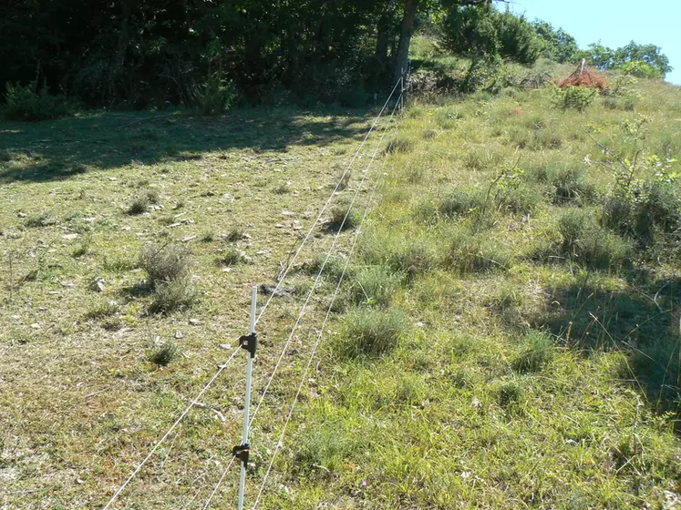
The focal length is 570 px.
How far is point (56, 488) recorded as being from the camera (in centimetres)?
298

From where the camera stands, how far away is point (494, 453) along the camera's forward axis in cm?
329

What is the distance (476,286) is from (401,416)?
1963 mm

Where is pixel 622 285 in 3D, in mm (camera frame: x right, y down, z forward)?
(2577, 279, 5195)

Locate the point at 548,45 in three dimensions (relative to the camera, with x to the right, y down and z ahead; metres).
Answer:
(14.88, -15.04, 40.66)

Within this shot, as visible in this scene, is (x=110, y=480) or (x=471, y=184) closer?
(x=110, y=480)

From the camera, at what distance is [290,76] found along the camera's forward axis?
55.7ft

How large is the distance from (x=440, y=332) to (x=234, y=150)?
23.3 feet

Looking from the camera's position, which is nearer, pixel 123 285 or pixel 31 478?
pixel 31 478

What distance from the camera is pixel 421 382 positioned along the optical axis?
386 centimetres

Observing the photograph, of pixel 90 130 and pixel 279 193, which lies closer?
pixel 279 193

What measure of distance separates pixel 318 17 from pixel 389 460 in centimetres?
1611

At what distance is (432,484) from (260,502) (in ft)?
3.03

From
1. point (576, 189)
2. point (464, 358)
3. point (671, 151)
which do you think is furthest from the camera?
point (671, 151)

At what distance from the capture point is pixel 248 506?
2.94m

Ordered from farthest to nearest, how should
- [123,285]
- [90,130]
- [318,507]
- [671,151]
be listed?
[90,130] → [671,151] → [123,285] → [318,507]

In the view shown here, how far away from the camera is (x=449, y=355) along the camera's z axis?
4195 millimetres

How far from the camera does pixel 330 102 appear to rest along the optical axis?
16.4 m

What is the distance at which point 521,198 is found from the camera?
275 inches

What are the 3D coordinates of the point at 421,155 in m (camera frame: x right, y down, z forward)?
(1.33, -1.64, 9.30)

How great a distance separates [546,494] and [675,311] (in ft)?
8.29

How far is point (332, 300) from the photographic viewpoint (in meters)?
4.90

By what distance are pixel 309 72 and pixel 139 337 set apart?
45.8 ft
